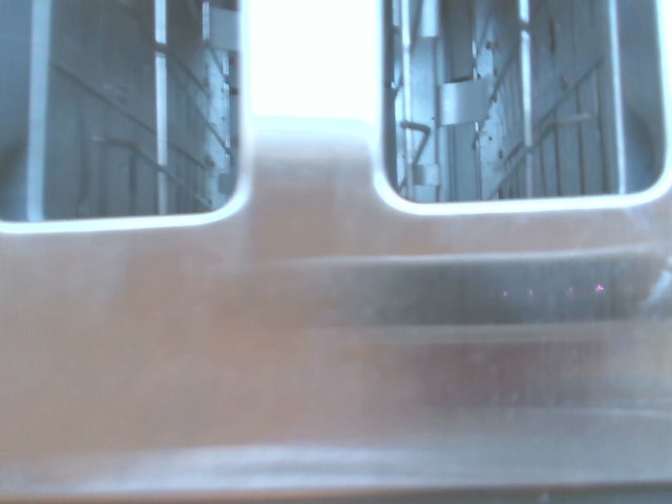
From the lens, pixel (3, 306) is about 9 centimetres away.
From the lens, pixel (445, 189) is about 24 centimetres away.
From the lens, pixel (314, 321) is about 8 centimetres away.
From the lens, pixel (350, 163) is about 9 centimetres away.
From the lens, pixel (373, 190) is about 8 centimetres away.
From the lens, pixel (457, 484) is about 8 centimetres away.
